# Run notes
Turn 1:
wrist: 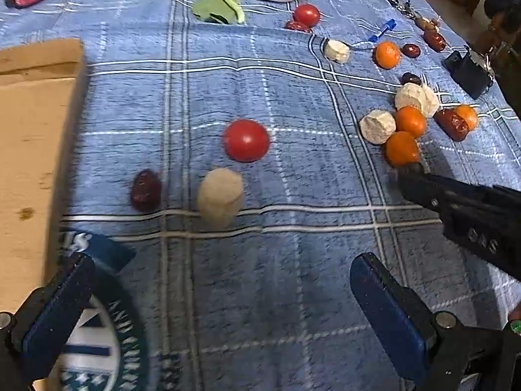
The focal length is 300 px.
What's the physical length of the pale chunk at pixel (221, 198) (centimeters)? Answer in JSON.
{"estimate_cm": 3.9}
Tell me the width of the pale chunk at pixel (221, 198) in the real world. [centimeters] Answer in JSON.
{"estimate_cm": 2.8}
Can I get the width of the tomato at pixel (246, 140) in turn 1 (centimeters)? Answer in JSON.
{"estimate_cm": 3.4}
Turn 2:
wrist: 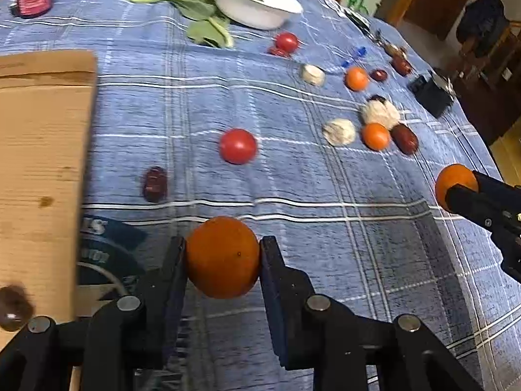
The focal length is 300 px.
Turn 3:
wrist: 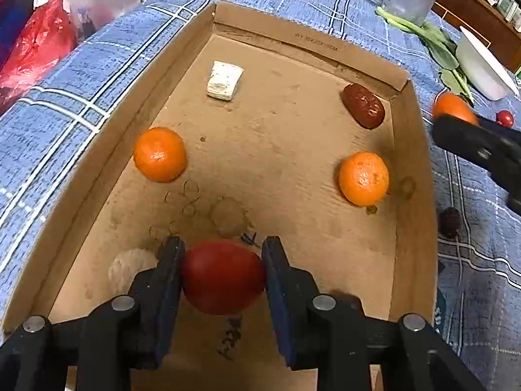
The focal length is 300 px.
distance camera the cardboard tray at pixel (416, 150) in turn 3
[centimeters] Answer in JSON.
{"estimate_cm": 20.5}
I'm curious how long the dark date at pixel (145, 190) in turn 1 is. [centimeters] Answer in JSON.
{"estimate_cm": 2.9}
